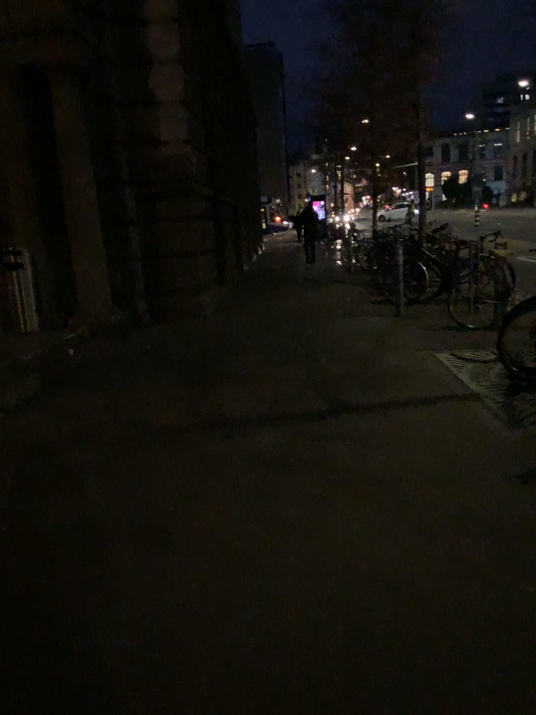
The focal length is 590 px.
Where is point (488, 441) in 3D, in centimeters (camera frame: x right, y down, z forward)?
(138, 57, 369)

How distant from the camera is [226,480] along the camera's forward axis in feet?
10.8

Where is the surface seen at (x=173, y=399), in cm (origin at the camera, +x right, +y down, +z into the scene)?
(-76, 40, 478)

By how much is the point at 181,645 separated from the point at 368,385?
10.4ft

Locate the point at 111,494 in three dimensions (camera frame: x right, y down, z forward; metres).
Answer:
(-0.84, 0.78, 3.19)

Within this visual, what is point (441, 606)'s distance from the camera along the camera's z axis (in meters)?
2.19

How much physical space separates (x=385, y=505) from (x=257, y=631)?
107 centimetres

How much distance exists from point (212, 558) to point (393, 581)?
0.76 metres

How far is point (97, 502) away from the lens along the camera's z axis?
10.2 feet

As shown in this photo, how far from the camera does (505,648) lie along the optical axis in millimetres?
1966

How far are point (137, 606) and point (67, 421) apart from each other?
2.41m

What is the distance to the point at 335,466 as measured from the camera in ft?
11.2

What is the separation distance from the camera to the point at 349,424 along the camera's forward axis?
408 centimetres

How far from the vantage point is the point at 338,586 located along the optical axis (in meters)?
2.32

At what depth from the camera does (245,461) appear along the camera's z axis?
3566mm

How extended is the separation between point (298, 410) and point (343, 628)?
7.77 ft

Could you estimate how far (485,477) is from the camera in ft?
10.5
